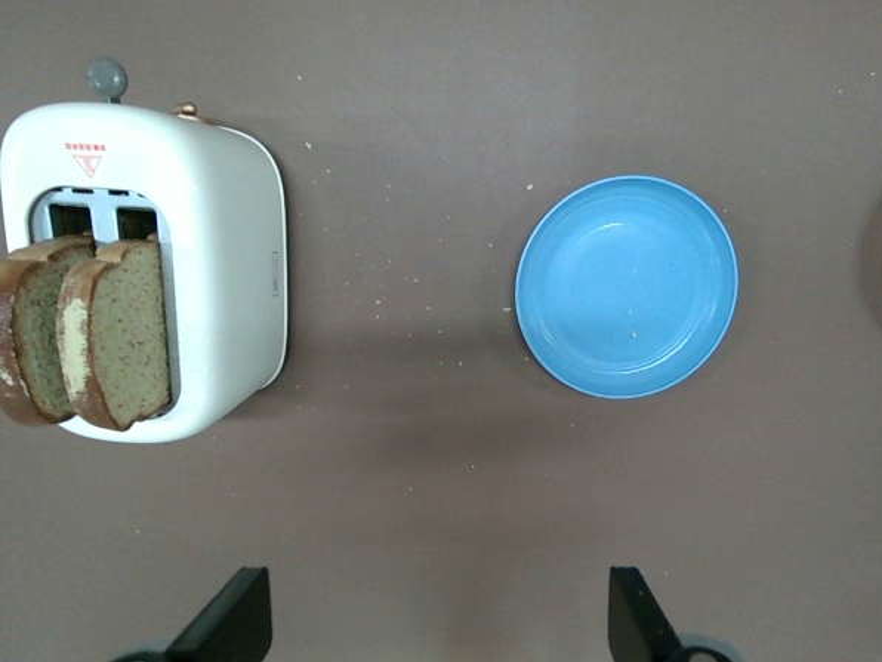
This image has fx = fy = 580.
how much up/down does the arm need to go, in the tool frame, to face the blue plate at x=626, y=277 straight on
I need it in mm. 107 mm up
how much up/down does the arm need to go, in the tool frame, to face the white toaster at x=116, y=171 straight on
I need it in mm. 162 mm up
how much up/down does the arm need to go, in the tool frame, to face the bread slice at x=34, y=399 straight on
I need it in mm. 28 mm up
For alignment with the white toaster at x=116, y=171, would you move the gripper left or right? Left
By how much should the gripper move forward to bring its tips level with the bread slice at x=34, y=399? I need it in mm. 156 mm
